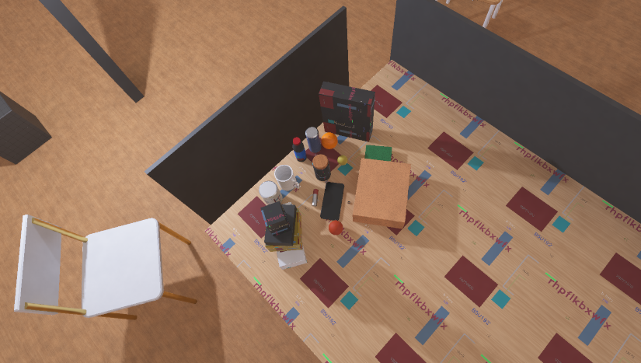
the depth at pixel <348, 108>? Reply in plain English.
Seen from the camera, pixel <348, 108> lies at a depth of 141 cm.

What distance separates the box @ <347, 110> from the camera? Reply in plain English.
The camera is separated from the box @ <347, 110> by 142 cm.

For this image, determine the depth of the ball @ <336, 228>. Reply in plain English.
The scene depth at the ball @ <336, 228> is 139 cm.

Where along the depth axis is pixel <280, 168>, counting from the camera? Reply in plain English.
Along the camera's viewing axis, pixel <280, 168> is 149 cm out.

